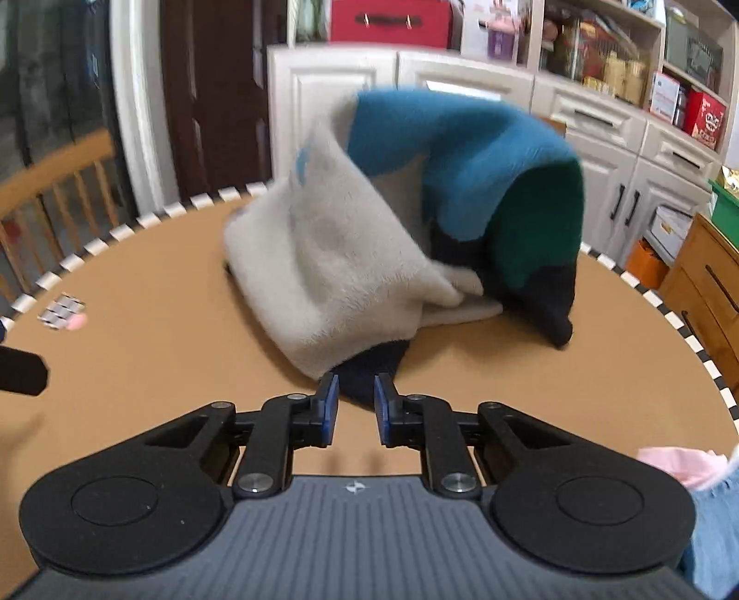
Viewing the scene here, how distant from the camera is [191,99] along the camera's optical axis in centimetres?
150.6

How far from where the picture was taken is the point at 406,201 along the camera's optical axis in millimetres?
260

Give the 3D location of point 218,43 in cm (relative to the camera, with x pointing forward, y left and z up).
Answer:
(126.5, 75.2, 137.4)

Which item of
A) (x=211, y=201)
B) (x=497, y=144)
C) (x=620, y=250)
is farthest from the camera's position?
(x=620, y=250)

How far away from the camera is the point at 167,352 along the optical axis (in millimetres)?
254

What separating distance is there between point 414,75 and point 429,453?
1100 millimetres

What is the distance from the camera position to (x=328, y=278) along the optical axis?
0.738 feet

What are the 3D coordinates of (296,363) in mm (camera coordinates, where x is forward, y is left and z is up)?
(237, 48, -38)

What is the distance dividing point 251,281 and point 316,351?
0.284ft

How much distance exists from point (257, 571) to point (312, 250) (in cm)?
21.7

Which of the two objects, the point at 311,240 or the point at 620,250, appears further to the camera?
the point at 620,250

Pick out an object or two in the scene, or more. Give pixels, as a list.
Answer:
- garment (397, 222)

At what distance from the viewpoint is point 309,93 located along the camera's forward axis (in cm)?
97.7

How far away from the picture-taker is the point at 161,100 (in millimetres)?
1513

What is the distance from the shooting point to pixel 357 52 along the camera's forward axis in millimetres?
854

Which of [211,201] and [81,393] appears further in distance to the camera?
[211,201]

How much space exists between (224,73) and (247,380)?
6.020ft

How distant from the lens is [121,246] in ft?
1.237
